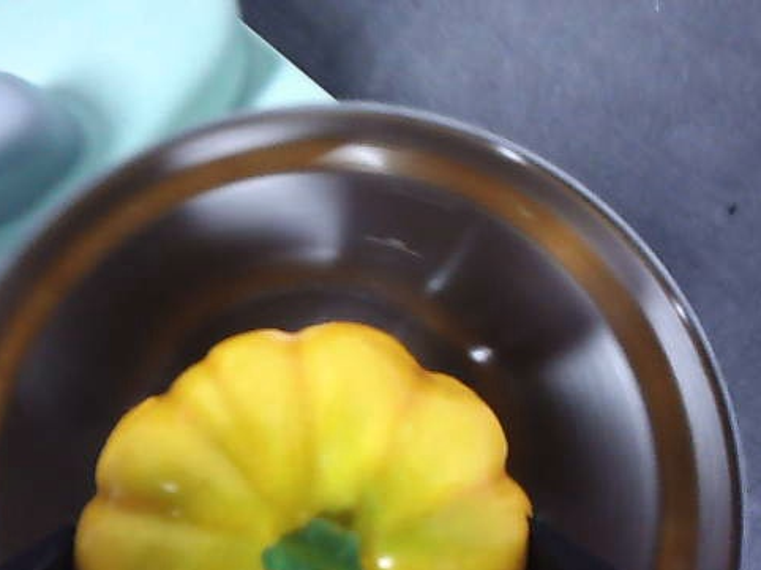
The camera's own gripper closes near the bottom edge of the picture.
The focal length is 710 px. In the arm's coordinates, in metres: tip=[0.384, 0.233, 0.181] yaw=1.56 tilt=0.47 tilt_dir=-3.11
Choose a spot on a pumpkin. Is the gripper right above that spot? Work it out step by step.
Pumpkin: pixel (308, 532)
Going straight down, the gripper lands at: (304, 547)
Gap right in the picture ~ 0.000 m
Gap up in the picture ~ 0.006 m
Picture right, in the arm's axes = (cos(yaw), sin(yaw)) = (cos(1.56), sin(1.56)) = (0.011, 1.000)
Picture up, in the arm's axes = (-sin(yaw), cos(yaw)) = (-1.000, 0.011)
Move = gap right * picture right + gap up * picture up = 0.000 * (0.011, 1.000) + 0.006 * (-1.000, 0.011) = (-0.006, 0.000) m
New position = tip + move = (0.384, 0.233) + (-0.006, 0.000) = (0.378, 0.233) m
Length of the move = sqrt((-0.006)**2 + 0.000**2) = 0.006 m
Lined up (within 0.02 m)? 0.006 < 0.02, so yes
